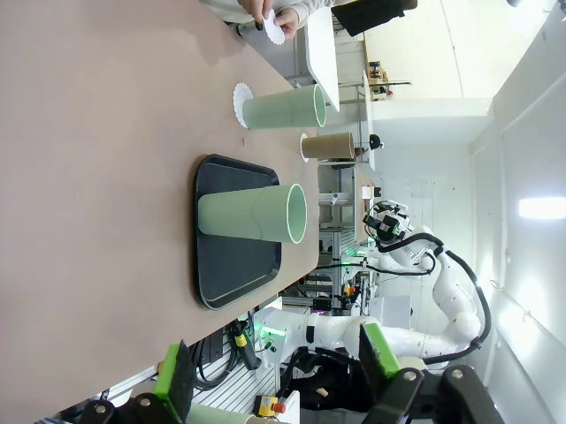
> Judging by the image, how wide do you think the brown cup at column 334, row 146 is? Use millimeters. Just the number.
73
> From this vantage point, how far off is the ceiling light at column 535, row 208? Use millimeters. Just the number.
2231
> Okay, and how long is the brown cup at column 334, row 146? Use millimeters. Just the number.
164
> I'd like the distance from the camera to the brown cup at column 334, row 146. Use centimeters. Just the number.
96.3
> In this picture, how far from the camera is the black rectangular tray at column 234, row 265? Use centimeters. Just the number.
61.8
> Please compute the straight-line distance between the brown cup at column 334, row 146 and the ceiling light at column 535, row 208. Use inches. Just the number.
98.5
